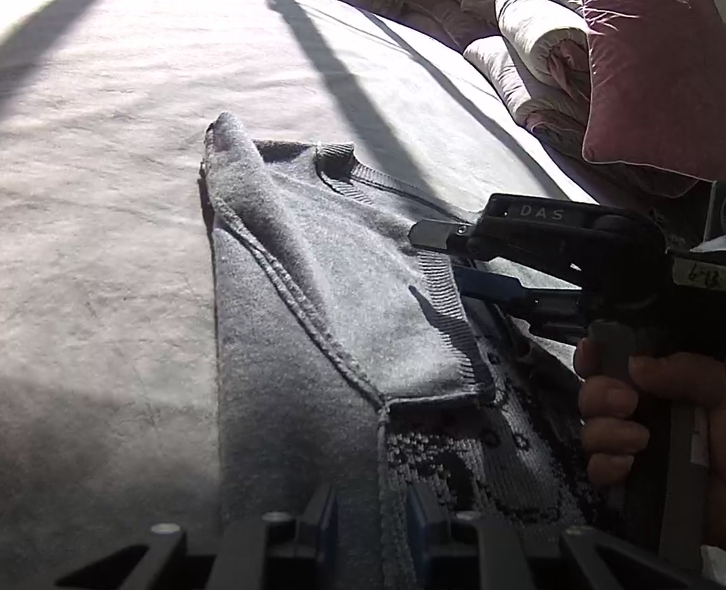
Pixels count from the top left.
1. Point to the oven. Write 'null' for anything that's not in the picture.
null
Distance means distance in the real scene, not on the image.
2. how far apart the point at (277,188) and the point at (546,423)
20.2 centimeters.
3. Compute the norm of the vector from the rolled quilt located at (545,45) to the point at (460,457). Write 'null' for anything that's not in the picture.
93.2 centimeters.
4. Where in the image can you see a maroon pillow? Write 'null' for anything that's not in the picture.
(654,52)
5. Find the distance between the bed located at (34,181) and the camera. Write 'null' for anything that's not in the picture.
21.6 centimeters.
6. Can you see whether the point at (271,404) or the grey knit sweater located at (293,330) is farther from the camera? Write 'null' for anything that's not in the picture.
The grey knit sweater located at (293,330).
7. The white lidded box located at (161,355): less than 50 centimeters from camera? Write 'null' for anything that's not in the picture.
null
